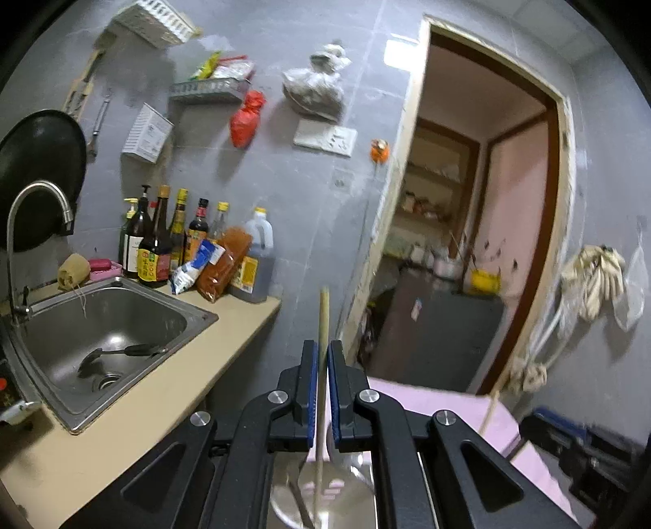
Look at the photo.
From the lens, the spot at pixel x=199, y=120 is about 26 in away.
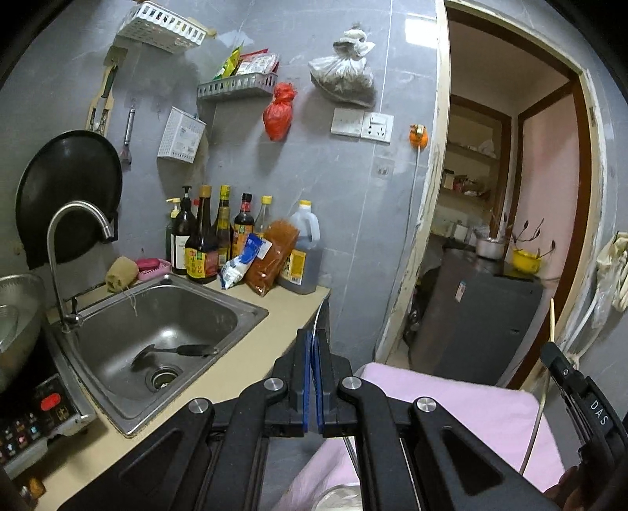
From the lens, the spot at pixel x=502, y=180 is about 53 in away.
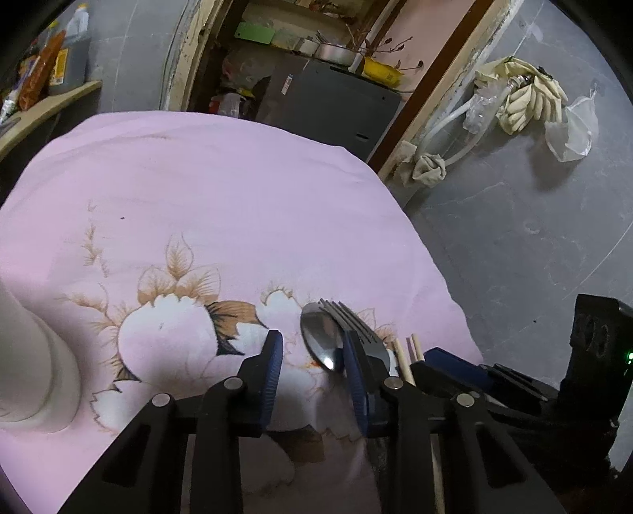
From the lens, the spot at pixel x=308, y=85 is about 29 in away.
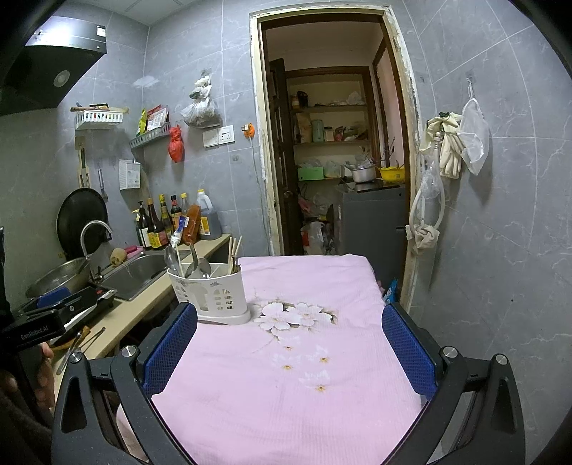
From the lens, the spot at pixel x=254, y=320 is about 19 in away.
